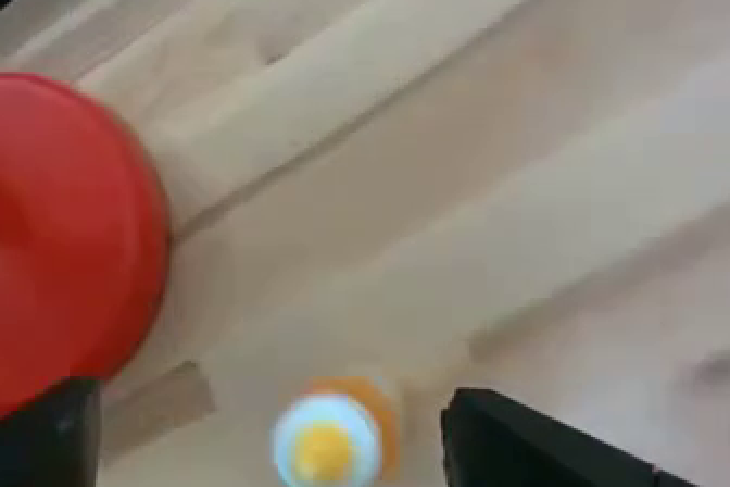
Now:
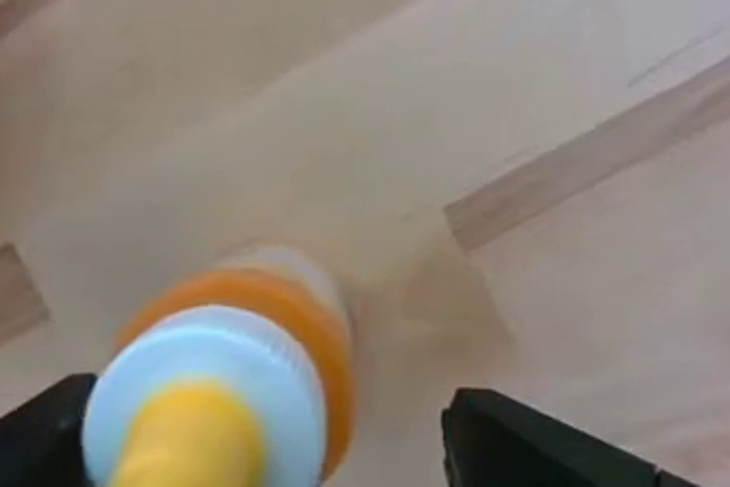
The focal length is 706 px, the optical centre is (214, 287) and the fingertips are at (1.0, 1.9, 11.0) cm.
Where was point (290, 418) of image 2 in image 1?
[358, 443]
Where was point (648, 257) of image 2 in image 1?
[596, 367]
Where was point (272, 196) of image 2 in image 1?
[359, 331]
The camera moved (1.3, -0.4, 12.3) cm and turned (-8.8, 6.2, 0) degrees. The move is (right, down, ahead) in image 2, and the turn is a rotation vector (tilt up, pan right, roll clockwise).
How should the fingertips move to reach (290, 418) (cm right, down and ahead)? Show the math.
Same point in image 1: (358, 443)
Lens distortion: small
Corrected for the turn = (358, 443) rotated by (8.8, -6.2, 0) degrees = (278, 331)
Disparity in y = 331 − 418 = -87 px
Pixels from centre = 331 − 287 = 44 px
Depth = (focal length × move down − pixels from centre × move ahead) / disparity = (706 × (-0.4) − 44 × 12.3) / (-87) = (-282.4 − 541.2) / (-87) = -823.6 / (-87) = 9.5 cm
Right of the camera = (x − centre x) × depth / focal length = (290 − 214) × 9.5 / 706 = 1.0 cm
Down from the camera = (y − centre y) × depth / focal length = (418 − 287) × 9.5 / 706 = 1.8 cm
From the fingertips = (right, down, depth) − fingertips = (1.0, 1.8, 9.5) − (1.0, 1.9, 11.0) = (0.0, -0.1, -1.5) cm
Between the fingers? yes
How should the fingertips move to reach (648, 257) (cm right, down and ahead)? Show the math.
Same point in image 1: (596, 367)
Lens distortion: small
Corrected for the turn = (596, 367) rotated by (8.8, -6.2, 0) degrees = (501, 257)
Disparity in x = 501 − 648 = -147 px
Pixels from centre = 501 − 214 = 287 px
Depth = (focal length × move right − pixels from centre × move ahead) / disparity = (706 × 1.3 − 287 × 12.3) / (-147) = (917.8 − 3530.1) / (-147) = -2612.3 / (-147) = 17.8 cm
Right of the camera = (x − centre x) × depth / focal length = (648 − 214) × 17.8 / 706 = 10.9 cm
Down from the camera = (y − centre y) × depth / focal length = (257 − 287) × 17.8 / 706 = -0.8 cm
From the fingertips = (right, down, depth) − fingertips = (10.9, -0.8, 17.8) − (1.0, 1.9, 11.0) = (9.9, -2.7, 6.8) cm
Between the fingers? no
